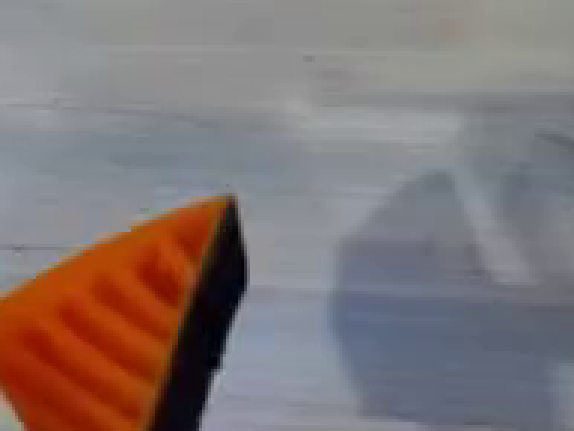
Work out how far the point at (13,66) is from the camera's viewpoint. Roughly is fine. About 355 mm.
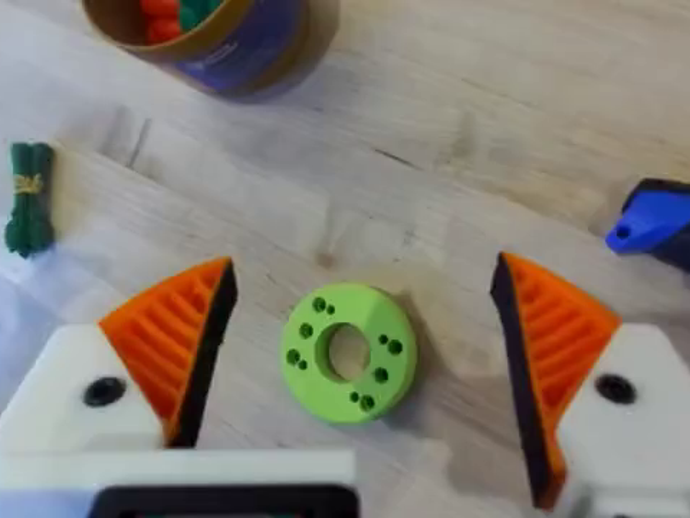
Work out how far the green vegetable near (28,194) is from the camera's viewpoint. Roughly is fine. About 457 mm.
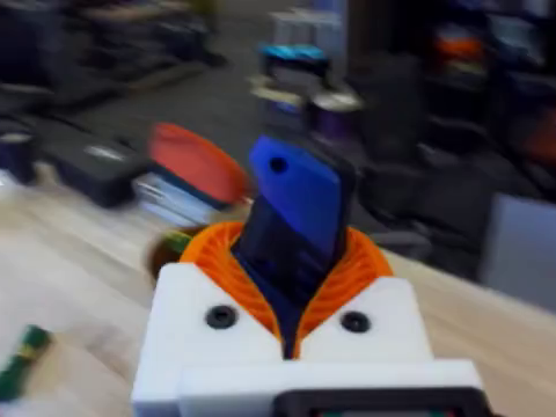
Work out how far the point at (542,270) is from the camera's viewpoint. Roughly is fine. About 1394 mm.
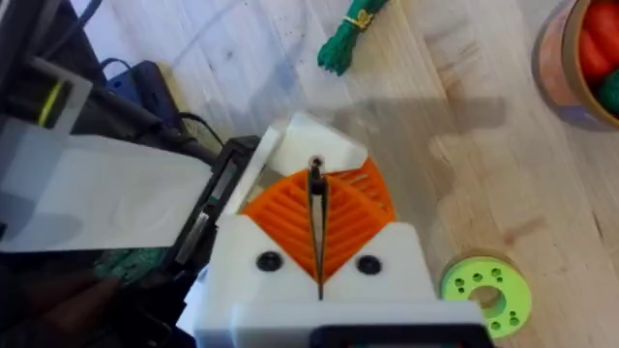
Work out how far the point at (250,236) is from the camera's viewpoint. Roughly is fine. About 152 mm.
